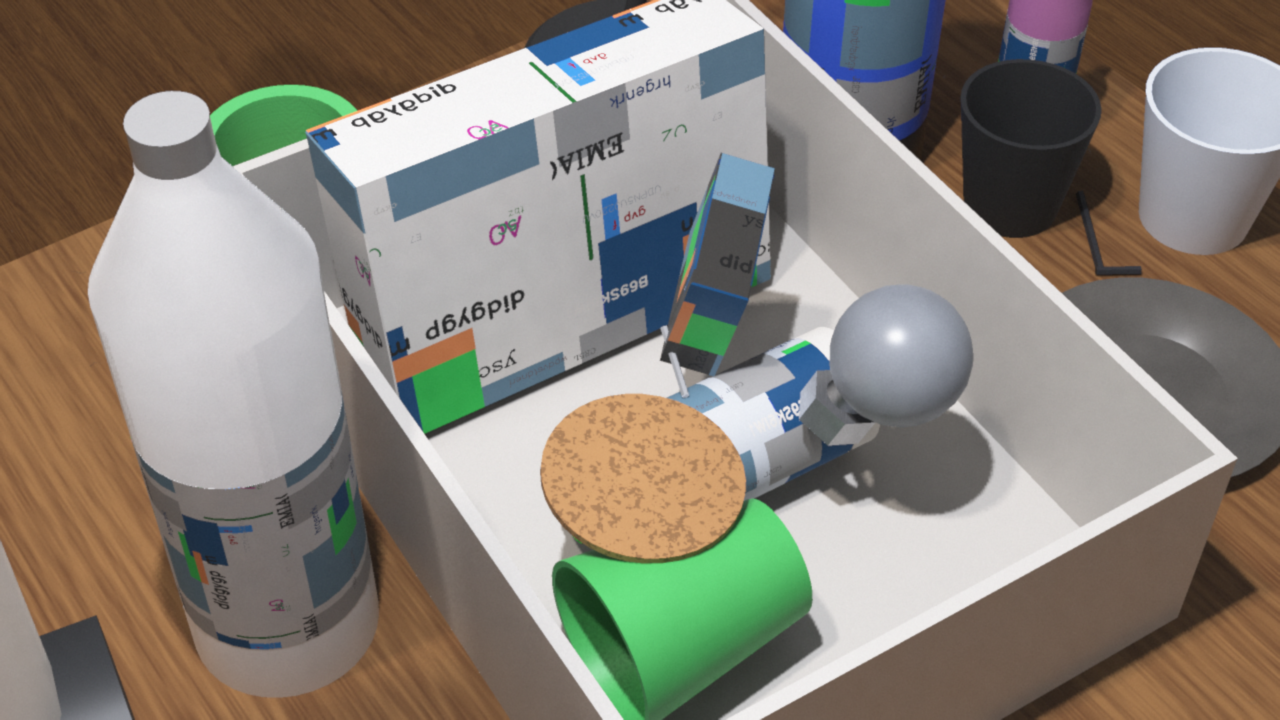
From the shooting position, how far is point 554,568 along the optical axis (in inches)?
33.11

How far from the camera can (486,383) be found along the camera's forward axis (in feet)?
3.15

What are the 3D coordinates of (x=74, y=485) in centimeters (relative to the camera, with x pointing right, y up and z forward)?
(-28.7, -6.4, 94.7)

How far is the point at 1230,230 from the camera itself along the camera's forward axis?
3.429 feet

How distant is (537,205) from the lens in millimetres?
913

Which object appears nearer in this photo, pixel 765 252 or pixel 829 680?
pixel 829 680

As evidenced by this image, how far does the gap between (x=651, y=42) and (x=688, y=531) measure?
0.838 ft

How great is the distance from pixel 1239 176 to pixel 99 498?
62.1 centimetres

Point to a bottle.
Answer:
(235,409)

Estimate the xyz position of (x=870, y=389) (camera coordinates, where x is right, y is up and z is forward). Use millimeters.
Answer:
(104, -13, 845)

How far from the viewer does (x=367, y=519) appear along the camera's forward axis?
0.93 meters

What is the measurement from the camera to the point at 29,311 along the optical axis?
1029 mm

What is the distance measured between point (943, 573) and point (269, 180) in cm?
38.8

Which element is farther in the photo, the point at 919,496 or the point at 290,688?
the point at 919,496

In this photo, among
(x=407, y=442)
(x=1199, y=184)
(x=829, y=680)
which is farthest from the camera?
(x=1199, y=184)

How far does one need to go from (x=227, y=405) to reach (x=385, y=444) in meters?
0.15

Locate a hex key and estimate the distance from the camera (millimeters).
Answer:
(1095,247), 1059 millimeters

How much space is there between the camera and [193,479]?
746 millimetres

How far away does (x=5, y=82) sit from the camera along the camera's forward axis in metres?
2.19
